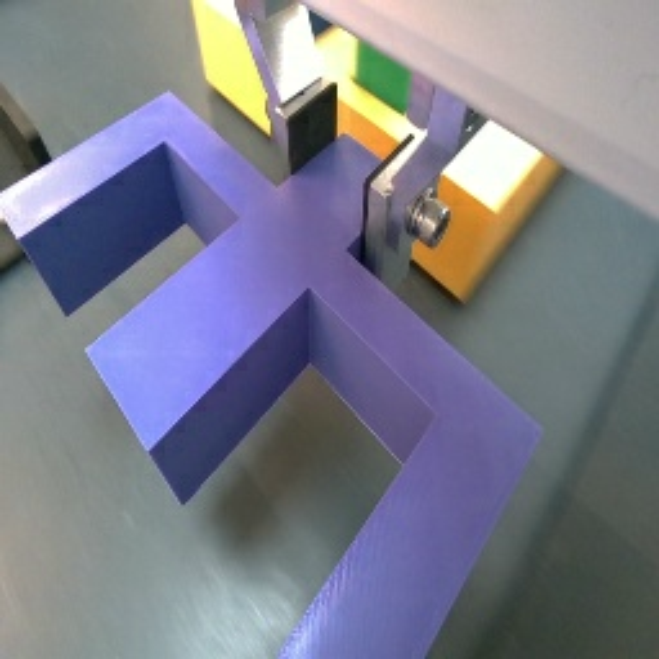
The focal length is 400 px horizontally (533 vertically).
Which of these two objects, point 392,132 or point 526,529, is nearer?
point 526,529

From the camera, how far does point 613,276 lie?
0.23 meters

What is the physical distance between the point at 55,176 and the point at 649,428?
243 millimetres

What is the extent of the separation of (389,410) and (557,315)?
0.489 feet

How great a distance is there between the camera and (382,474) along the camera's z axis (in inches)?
7.09

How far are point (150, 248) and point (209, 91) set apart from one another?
174 millimetres

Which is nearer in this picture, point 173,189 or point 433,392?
point 433,392

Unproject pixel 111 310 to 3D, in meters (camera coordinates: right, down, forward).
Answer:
(-0.115, -0.008, 0.219)

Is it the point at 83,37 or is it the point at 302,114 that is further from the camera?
the point at 83,37

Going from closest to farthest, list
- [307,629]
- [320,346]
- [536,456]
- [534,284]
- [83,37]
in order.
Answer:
[307,629]
[320,346]
[536,456]
[534,284]
[83,37]

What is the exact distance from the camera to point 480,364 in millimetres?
205

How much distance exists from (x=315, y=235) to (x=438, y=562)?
0.261ft

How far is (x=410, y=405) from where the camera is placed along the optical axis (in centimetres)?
11.0

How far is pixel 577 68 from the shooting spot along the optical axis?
5.6 centimetres

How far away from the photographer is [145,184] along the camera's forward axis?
154 mm

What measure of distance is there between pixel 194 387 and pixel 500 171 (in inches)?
6.19

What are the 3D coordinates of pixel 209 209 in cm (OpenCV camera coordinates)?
(-4.2, -3.3, 15.0)

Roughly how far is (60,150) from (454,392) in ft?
0.97

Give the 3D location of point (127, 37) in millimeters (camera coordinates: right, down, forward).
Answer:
(-168, -189, 343)

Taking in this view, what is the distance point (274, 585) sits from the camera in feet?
0.53

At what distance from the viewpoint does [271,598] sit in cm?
15.8

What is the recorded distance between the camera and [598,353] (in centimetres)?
20.8

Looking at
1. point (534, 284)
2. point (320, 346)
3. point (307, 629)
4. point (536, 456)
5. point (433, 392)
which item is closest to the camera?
point (307, 629)
